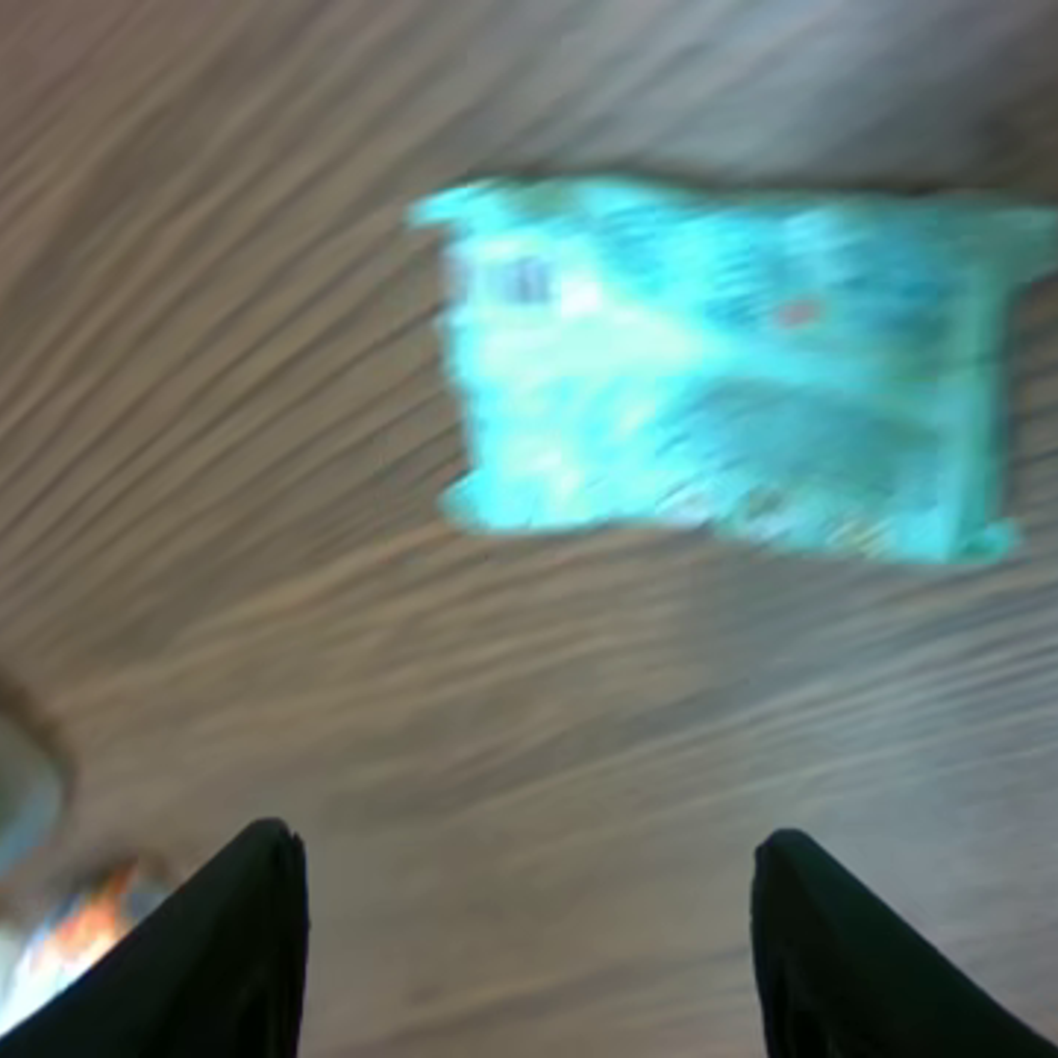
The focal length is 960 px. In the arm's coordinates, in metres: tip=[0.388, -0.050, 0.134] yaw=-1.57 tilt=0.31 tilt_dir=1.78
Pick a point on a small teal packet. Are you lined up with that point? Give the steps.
Small teal packet: pixel (727, 351)
Where the gripper would land: (725, 442)
Error right in the picture ≈ -0.002 m
Error up in the picture ≈ 0.018 m
Picture right, in the arm's axes = (cos(yaw), sin(yaw)) = (cos(-1.57), sin(-1.57)) = (0.001, -1.000)
Picture up, in the arm's axes = (-sin(yaw), cos(yaw)) = (1.000, 0.001)
Move = error right · picture right + error up · picture up = -0.002 · (0.001, -1.000) + 0.018 · (1.000, 0.001) = (0.018, 0.002) m
Target = tip + move = (0.388, -0.050) + (0.018, 0.002) = (0.406, -0.048) m
Distance to move = √(0.018² + 0.002²) = 0.018 m
Lined up (within 0.02 m)? 0.018 < 0.02, so yes
